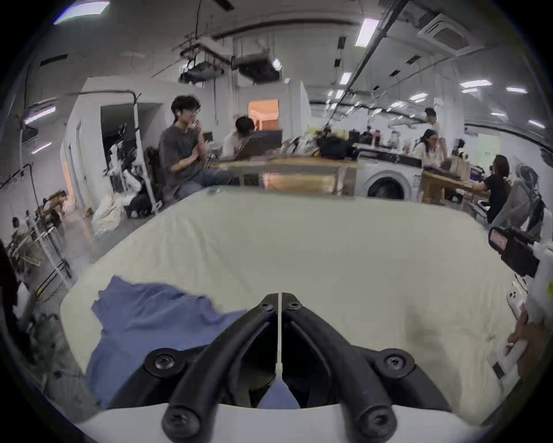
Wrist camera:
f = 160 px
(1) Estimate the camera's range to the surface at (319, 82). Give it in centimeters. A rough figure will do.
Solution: 517
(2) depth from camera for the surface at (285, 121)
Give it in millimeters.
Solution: 5081
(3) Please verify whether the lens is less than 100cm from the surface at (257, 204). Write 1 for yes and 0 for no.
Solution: 1
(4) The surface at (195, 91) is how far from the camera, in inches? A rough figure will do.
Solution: 148
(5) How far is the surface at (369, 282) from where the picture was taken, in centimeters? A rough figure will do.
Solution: 33
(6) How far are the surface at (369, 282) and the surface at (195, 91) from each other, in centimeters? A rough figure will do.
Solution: 620
